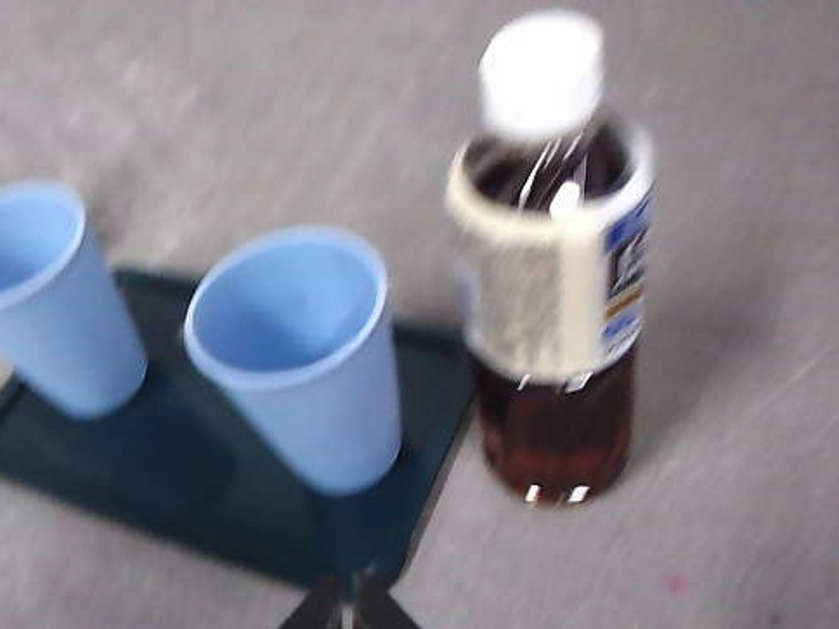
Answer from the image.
Question: If a hook dragged the dark tray seen at 174,466 horizontally until it lined up with the picture's centre, would it move left or right?
Answer: right

Question: If each half of the frame held a separate inventory, which half's inventory, left or right, would contain the dark tray seen at 174,466?
Answer: left

